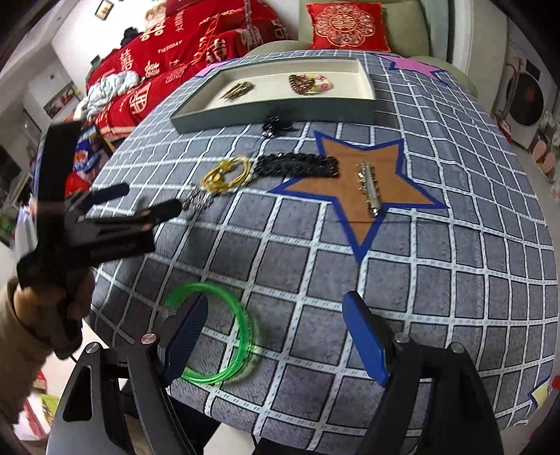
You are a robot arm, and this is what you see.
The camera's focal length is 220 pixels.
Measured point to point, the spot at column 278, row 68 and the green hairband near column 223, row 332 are 454 mm apart.
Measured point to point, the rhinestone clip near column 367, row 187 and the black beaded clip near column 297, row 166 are 68 mm apart.
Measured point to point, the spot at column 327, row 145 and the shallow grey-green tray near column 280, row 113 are 78 mm apart.
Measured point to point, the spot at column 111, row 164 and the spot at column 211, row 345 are 407 mm apart.
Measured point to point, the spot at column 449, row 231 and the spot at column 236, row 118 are 278 mm apart.
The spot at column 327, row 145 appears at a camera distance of 210 mm.
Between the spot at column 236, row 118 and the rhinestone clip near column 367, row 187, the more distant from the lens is the spot at column 236, row 118.
